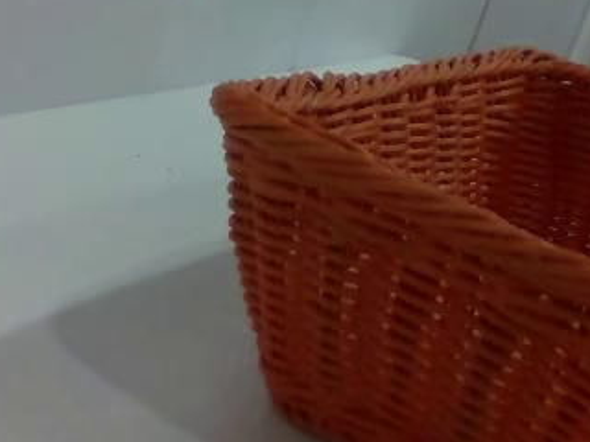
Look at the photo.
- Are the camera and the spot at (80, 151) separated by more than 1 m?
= no
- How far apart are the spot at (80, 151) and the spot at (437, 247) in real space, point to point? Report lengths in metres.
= 0.308
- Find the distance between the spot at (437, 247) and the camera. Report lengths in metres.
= 0.325
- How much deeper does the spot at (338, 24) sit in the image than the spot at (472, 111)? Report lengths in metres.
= 0.330
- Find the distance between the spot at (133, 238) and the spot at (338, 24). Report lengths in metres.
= 0.398
